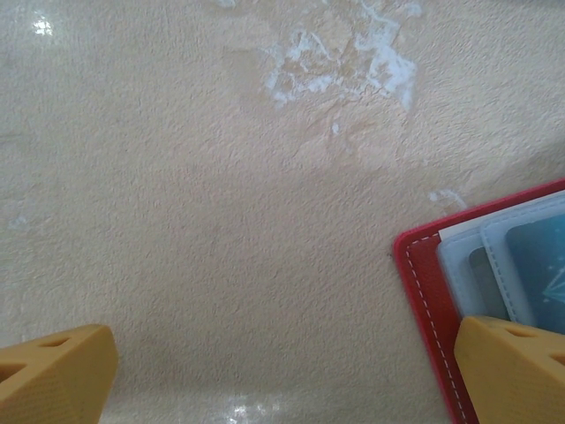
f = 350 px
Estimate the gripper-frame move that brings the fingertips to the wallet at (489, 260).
right 5.5 centimetres; up 2.0 centimetres; forward 0.6 centimetres
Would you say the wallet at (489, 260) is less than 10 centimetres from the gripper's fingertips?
yes
